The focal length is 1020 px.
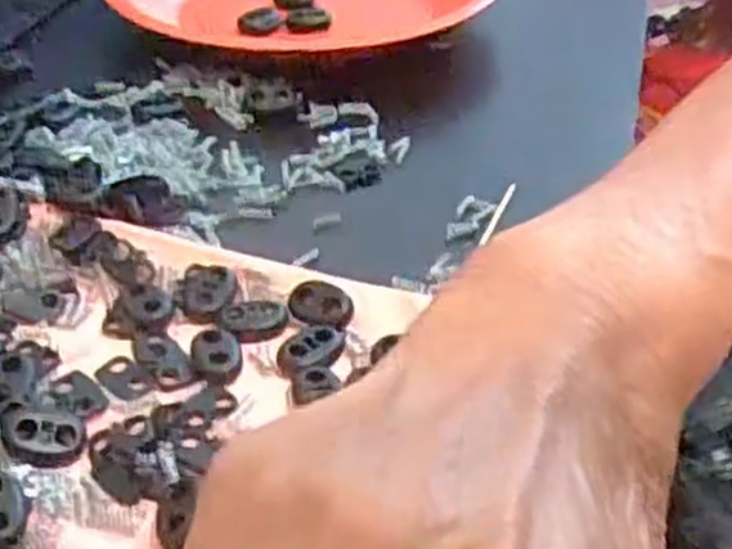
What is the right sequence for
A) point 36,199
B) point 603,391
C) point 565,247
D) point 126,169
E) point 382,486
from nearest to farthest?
1. point 382,486
2. point 603,391
3. point 565,247
4. point 36,199
5. point 126,169

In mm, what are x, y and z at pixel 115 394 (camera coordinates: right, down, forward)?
(-72, 34, 290)

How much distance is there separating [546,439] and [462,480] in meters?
0.019

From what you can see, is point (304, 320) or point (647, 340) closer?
point (647, 340)

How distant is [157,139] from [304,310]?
0.126 metres

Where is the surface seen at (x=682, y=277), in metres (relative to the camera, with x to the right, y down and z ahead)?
(0.066, 0.001, 0.218)

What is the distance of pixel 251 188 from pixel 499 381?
0.209 m

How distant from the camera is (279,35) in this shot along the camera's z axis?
0.502m

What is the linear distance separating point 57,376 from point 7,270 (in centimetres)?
5.4

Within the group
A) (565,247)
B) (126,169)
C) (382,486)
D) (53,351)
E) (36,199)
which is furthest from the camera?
(126,169)

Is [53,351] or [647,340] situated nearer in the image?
[647,340]

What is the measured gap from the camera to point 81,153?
386 mm

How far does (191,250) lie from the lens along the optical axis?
0.337 m

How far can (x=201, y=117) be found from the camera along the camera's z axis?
1.384 ft

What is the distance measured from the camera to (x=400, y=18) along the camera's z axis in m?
0.538

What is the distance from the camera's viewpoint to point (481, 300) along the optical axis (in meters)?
0.212

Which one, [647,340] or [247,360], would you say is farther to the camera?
[247,360]

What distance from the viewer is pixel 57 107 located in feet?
1.384

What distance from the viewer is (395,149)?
405 millimetres

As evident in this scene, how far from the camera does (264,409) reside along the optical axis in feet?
0.951

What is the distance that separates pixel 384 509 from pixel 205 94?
0.310 meters

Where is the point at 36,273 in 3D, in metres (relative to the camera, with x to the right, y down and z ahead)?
(-0.107, 0.000, 0.330)

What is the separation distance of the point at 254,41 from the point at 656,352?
1.106ft
